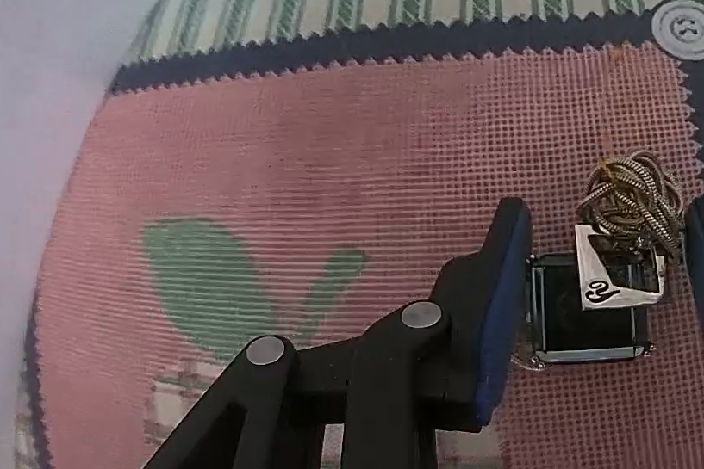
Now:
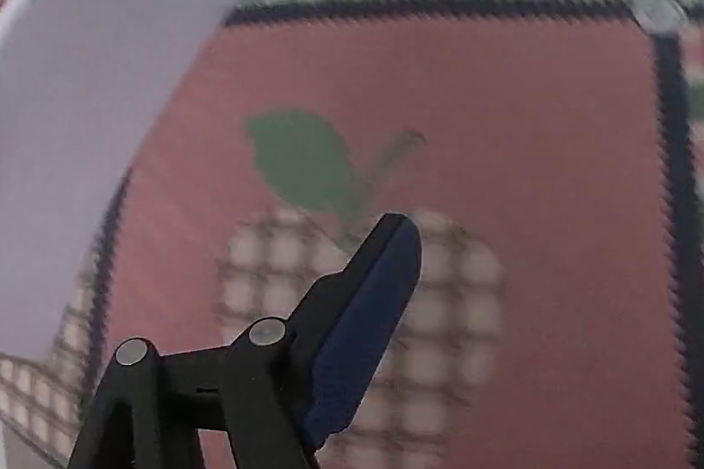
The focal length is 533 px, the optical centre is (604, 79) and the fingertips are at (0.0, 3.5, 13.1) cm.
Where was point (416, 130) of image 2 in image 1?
[356, 243]
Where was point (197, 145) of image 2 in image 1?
[93, 269]
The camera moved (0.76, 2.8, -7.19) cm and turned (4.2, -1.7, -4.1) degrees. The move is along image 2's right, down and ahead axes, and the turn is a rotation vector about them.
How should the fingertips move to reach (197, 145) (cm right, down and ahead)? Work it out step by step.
Same point in image 1: (93, 269)
Lens distortion: too large to triangulate
Estimated depth ≈ 17.6 cm
Right of the camera ≈ -17.3 cm
Down from the camera ≈ 2.8 cm
Offset = (right, down, depth) - fingertips = (-17.3, 2.8, 17.6) - (0.0, 3.5, 13.1) = (-17.3, -0.7, 4.5) cm
Between the fingers? no
